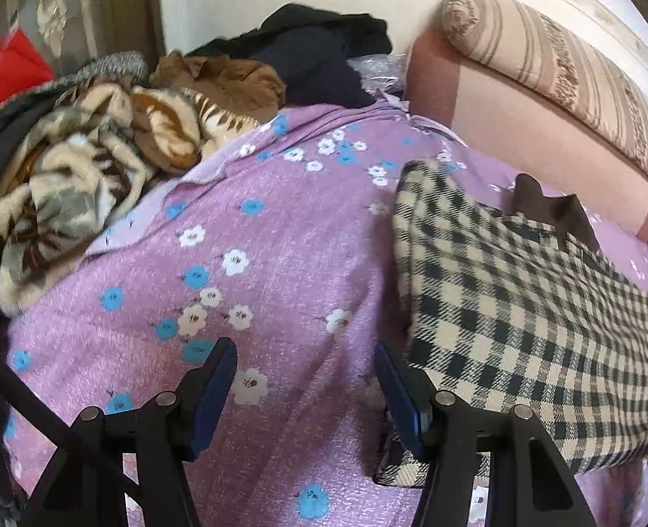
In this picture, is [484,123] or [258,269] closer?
[258,269]

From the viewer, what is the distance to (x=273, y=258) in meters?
0.227

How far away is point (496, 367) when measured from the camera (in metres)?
0.140

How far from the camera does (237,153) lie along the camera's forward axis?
11.69 inches

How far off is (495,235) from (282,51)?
46.7cm

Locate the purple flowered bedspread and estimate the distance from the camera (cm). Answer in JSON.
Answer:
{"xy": [226, 294], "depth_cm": 20.1}

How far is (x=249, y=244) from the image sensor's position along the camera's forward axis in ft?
0.772

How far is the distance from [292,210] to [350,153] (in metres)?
0.144

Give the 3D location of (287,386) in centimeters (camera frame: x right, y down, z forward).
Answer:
(-2.2, 7.5, 15.9)

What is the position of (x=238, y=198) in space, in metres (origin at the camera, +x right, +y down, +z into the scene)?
(-0.087, -0.067, 0.272)

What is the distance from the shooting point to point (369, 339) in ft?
0.615

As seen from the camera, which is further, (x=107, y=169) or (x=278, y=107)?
(x=278, y=107)

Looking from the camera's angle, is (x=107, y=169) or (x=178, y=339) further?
(x=107, y=169)

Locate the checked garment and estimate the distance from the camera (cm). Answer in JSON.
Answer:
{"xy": [527, 312], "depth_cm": 15.3}

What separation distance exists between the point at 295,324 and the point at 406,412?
0.404ft

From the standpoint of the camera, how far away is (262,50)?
1.357 ft

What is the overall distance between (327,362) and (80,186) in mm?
263

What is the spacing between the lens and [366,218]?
26.9cm

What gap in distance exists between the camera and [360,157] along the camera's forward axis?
353mm
